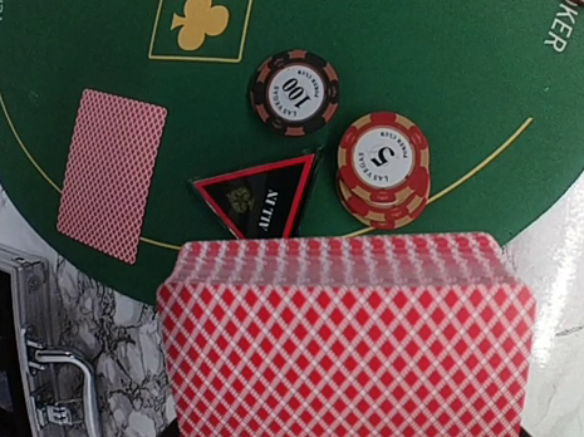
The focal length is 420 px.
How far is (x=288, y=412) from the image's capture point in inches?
2.63

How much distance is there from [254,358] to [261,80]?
5.96 inches

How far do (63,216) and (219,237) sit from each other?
0.108m

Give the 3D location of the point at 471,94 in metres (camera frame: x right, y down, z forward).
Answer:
(0.083, -0.058, 0.178)

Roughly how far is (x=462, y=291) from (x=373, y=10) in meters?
0.168

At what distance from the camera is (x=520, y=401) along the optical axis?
0.059 metres

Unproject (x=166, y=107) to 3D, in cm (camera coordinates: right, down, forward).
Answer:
(-6.8, -5.8, 21.4)

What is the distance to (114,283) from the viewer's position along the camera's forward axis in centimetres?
23.5

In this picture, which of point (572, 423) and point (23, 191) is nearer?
point (572, 423)

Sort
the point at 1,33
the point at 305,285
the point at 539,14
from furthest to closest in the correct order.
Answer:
1. the point at 1,33
2. the point at 539,14
3. the point at 305,285

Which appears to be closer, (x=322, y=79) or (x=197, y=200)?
(x=322, y=79)

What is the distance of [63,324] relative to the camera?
252mm

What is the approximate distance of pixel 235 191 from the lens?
19.9 cm

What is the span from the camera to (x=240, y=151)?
8.15 inches

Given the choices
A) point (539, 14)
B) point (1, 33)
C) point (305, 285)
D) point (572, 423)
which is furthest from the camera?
point (1, 33)

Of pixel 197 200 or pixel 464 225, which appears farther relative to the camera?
pixel 197 200

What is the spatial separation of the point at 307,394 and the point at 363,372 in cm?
1.0

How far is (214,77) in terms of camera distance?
206mm

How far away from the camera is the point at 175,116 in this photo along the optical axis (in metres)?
0.213

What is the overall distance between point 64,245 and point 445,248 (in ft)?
0.791

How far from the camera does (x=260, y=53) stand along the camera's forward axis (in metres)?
0.199

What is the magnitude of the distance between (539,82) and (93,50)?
245 millimetres

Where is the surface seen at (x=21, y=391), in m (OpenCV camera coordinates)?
(-0.182, 0.114, 0.230)
